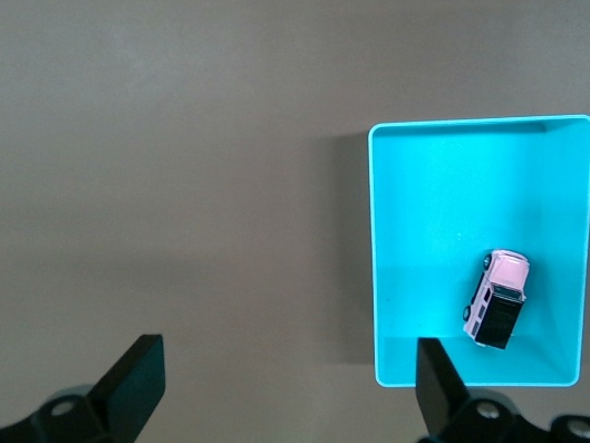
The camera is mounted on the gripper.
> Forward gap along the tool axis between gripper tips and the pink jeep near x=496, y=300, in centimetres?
36.2
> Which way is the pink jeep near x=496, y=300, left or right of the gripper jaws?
right
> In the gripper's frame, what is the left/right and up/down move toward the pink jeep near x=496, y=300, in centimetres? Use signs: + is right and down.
[23.3, 12.2]
